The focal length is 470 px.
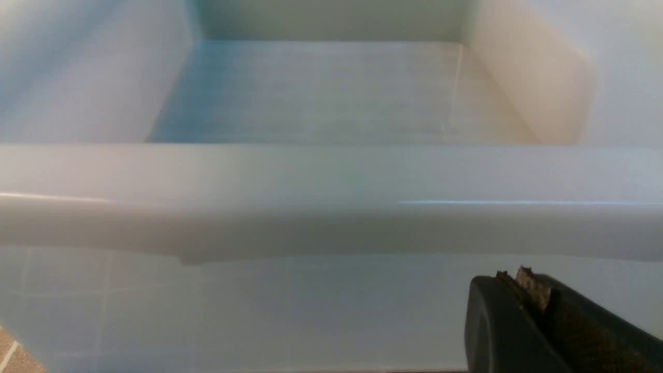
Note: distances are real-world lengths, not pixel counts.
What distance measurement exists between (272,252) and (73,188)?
5.6cm

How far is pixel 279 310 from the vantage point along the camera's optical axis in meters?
0.182

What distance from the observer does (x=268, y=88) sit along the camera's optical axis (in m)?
0.491

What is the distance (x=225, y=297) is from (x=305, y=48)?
0.460 meters

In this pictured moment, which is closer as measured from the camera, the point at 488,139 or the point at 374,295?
the point at 374,295

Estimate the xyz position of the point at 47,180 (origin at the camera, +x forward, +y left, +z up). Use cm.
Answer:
(12.8, 7.8, 0.3)

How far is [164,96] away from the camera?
1.481 ft

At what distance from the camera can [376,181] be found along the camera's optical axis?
0.132 metres

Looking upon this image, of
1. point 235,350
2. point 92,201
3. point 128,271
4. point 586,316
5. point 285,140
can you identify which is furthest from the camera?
point 285,140

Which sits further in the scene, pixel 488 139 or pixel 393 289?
pixel 488 139

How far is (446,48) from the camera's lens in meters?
0.588

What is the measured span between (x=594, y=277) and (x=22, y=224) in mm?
177

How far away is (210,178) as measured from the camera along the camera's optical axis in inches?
5.15

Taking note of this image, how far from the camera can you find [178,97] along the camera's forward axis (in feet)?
1.532

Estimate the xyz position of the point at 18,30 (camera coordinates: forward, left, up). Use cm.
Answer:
(23.1, 15.6, 8.0)

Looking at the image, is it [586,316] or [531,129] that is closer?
[586,316]

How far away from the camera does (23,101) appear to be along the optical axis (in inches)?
9.14

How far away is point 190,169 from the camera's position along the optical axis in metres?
0.133

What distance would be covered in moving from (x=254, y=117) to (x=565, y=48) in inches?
10.92

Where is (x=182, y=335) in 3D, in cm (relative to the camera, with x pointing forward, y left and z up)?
(19.9, 6.4, -6.1)

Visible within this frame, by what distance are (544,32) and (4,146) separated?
42.4 centimetres

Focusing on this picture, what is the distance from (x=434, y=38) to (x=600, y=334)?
0.559m

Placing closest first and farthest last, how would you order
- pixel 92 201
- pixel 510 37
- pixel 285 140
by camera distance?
1. pixel 92 201
2. pixel 285 140
3. pixel 510 37
